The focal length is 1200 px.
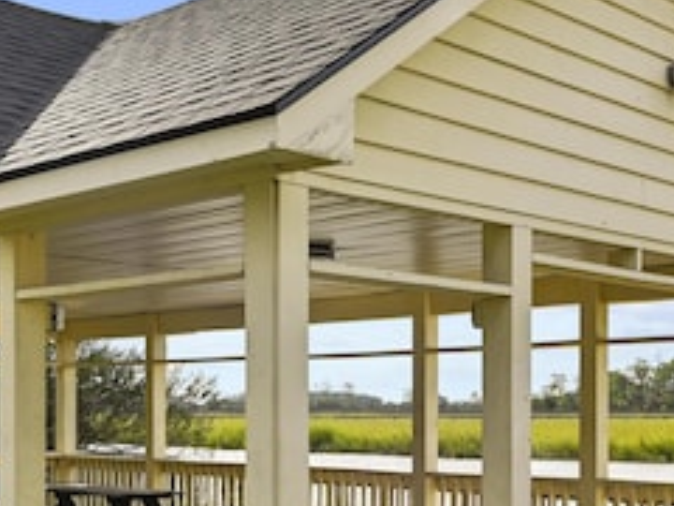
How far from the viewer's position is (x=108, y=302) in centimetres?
1102

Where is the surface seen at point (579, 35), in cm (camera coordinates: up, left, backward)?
(108, -120, -602)

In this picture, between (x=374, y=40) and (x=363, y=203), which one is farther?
(x=363, y=203)

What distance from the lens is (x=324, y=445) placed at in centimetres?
3271

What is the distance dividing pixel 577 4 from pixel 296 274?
2.42m

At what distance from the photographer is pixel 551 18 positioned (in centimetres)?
582

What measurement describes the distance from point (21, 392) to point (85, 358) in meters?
12.3

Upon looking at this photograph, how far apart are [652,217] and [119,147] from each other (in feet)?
10.3

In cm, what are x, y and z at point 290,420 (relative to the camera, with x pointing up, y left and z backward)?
(-62, 17, -446)

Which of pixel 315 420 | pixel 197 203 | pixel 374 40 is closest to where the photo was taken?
pixel 374 40

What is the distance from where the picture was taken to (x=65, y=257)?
7897 millimetres

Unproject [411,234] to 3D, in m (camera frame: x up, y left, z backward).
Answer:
(0.11, -0.43, -7.02)

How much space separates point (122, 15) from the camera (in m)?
10.7

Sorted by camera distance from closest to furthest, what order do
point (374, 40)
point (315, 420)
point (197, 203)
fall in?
point (374, 40) → point (197, 203) → point (315, 420)

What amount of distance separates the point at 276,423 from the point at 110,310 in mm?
7684

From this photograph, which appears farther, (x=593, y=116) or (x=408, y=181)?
(x=593, y=116)

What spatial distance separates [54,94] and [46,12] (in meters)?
2.28

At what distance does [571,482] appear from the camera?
9446 mm

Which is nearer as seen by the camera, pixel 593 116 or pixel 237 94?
pixel 237 94

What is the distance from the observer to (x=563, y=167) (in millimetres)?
5858

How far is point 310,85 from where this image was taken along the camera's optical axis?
423cm

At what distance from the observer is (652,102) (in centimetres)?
659

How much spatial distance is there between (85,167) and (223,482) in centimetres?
730
